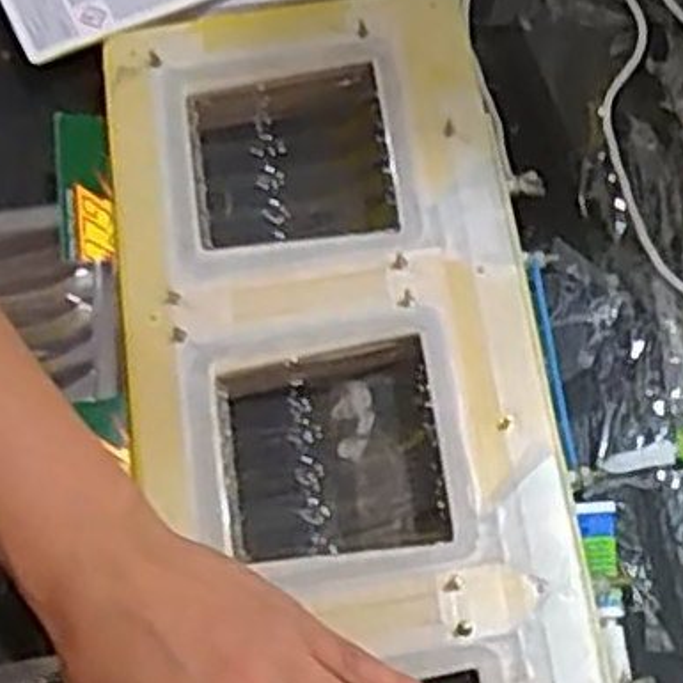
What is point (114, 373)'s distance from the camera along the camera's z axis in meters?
0.488

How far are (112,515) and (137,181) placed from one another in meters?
0.162

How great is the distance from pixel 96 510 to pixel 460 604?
14.0 centimetres

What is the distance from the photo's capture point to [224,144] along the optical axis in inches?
20.72

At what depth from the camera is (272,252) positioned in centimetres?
49.8

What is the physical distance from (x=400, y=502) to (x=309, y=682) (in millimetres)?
104

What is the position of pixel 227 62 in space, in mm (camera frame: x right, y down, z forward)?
(-52, -128, 528)

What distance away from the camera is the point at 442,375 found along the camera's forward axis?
0.473 metres

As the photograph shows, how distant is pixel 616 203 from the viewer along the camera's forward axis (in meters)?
0.531

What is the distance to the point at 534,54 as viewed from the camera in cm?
56.4

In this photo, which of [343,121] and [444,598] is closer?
[444,598]

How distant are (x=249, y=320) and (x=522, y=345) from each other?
0.115 m

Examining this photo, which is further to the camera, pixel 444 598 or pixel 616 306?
pixel 616 306

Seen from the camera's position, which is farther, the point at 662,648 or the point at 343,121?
the point at 343,121

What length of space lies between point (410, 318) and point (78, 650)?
18.1 centimetres

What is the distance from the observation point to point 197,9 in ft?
1.828

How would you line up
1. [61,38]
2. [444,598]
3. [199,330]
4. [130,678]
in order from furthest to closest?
[61,38] → [199,330] → [444,598] → [130,678]

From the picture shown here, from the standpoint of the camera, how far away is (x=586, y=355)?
19.98 inches

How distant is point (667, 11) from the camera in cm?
56.0

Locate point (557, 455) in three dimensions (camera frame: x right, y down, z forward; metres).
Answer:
(0.087, 0.046, 0.459)

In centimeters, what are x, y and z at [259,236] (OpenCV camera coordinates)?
(-3.6, -4.6, 51.2)

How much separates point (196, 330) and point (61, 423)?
0.080 metres

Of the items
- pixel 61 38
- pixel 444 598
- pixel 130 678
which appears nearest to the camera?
pixel 130 678
